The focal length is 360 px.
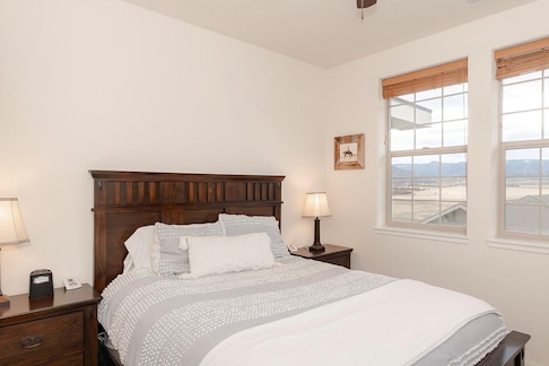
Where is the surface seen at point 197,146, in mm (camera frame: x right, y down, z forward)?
(-669, -318, 3303)

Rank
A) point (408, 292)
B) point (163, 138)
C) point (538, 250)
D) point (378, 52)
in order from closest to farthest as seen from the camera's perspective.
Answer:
point (408, 292) < point (538, 250) < point (163, 138) < point (378, 52)

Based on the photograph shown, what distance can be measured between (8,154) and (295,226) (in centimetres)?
251

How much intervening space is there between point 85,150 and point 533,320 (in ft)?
11.7

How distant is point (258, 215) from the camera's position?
3571 mm

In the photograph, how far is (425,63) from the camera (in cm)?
332

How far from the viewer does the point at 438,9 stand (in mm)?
2802

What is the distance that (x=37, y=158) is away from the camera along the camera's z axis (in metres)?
2.59

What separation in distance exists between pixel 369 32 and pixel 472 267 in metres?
2.26

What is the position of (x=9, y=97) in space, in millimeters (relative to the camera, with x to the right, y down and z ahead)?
(-1670, -535, 2507)

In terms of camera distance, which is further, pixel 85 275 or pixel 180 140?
pixel 180 140

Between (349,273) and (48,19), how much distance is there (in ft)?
8.82

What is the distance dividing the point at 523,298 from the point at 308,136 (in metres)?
2.59

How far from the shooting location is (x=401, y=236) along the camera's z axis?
11.4 feet

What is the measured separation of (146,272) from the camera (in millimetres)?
2606

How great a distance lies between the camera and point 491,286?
2.79m

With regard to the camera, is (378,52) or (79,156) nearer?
(79,156)

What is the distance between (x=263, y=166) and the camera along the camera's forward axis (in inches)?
147

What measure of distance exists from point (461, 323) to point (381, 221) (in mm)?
2148

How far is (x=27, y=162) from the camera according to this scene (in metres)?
2.55

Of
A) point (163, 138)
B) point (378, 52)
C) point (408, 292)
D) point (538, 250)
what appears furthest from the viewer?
point (378, 52)

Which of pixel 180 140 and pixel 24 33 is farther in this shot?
pixel 180 140

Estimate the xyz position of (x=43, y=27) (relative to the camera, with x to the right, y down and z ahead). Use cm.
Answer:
(-153, -103, 264)
